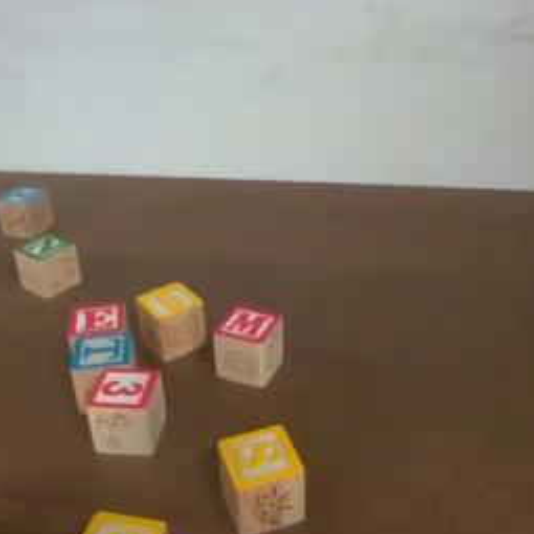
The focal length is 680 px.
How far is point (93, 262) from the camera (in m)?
0.504
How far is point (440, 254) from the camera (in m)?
0.510
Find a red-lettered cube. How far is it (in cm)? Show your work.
Pixel: (248, 336)
Edges: (248, 308), (248, 384)
Apparent size = 384 - 308 = 76 px
True size ≈ 4.2 cm
Distance = focal length × true size / apparent size = 680 × 4.2 / 76 = 37.6 cm
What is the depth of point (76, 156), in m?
0.643
